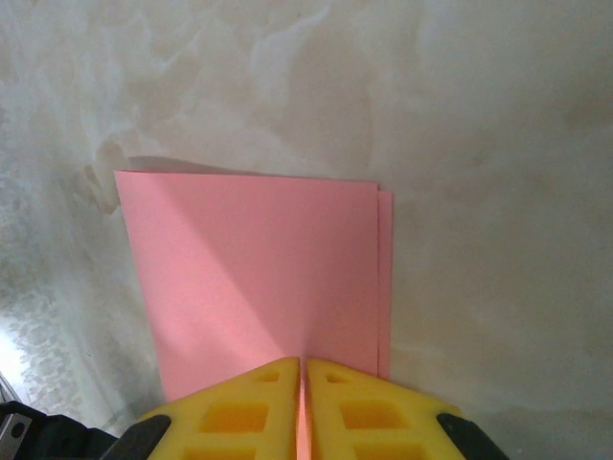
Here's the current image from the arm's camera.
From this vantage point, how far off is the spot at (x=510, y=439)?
The distance from the camera to the spot at (x=510, y=439) is 64 mm.

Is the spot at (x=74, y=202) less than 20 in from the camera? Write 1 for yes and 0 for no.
1

